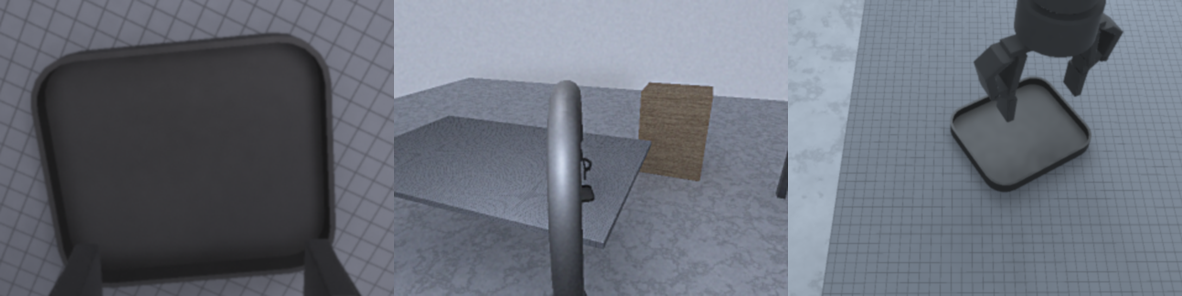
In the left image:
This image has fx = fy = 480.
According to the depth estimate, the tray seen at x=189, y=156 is 20.9 cm from the camera.
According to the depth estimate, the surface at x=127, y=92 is 20.0 cm from the camera.
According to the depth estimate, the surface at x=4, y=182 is 21.8 cm from the camera.
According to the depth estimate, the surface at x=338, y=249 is 22.6 cm from the camera.
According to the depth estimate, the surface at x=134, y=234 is 22.2 cm from the camera.
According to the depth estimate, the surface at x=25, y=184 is 21.8 cm from the camera.
